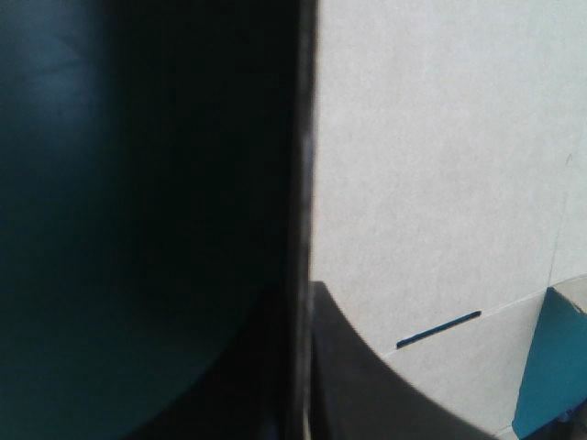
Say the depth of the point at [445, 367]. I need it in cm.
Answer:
26.6
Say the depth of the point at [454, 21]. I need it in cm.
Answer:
18.2
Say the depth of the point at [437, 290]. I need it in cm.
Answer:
23.6
